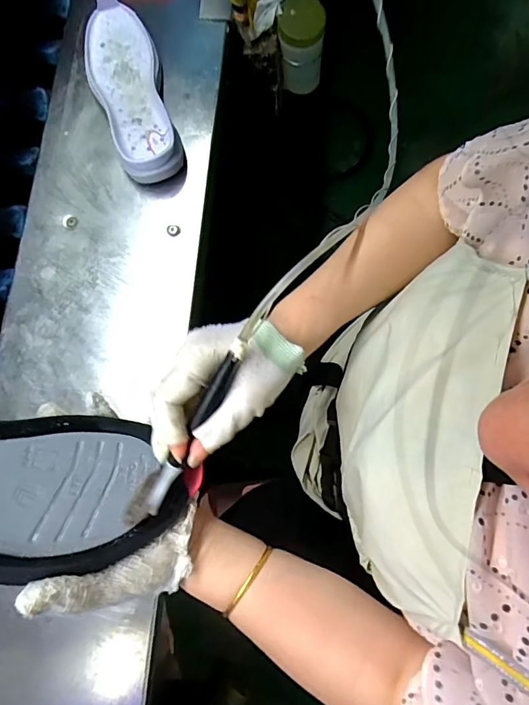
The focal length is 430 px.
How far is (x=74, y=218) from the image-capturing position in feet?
1.862

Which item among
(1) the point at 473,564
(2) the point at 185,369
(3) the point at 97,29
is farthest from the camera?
(3) the point at 97,29

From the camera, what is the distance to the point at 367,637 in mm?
337

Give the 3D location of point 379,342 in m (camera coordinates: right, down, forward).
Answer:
(0.088, -0.009, 0.323)

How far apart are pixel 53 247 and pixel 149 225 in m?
0.127

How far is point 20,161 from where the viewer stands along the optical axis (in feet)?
2.034

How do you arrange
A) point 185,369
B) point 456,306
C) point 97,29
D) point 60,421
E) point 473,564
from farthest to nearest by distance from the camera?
point 97,29, point 60,421, point 185,369, point 456,306, point 473,564

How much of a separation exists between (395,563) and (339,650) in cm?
10.8

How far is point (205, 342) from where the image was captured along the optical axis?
308mm

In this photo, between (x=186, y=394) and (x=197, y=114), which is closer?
(x=186, y=394)

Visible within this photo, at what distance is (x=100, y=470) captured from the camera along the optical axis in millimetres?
352

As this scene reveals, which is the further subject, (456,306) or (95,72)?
(95,72)

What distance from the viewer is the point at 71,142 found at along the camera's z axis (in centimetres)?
57.8

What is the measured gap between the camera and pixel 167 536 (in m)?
0.344

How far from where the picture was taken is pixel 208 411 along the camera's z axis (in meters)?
0.312

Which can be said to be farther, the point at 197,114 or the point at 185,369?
the point at 197,114

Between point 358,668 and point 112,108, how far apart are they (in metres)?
0.661

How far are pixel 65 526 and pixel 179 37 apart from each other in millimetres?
635

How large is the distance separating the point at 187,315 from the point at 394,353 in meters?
0.315

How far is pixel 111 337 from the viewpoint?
54.7 cm

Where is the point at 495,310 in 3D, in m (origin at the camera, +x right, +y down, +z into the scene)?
(0.126, -0.024, 0.225)

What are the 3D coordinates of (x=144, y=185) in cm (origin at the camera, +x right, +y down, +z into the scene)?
(-16.1, -22.7, 56.8)

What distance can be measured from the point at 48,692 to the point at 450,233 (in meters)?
0.630
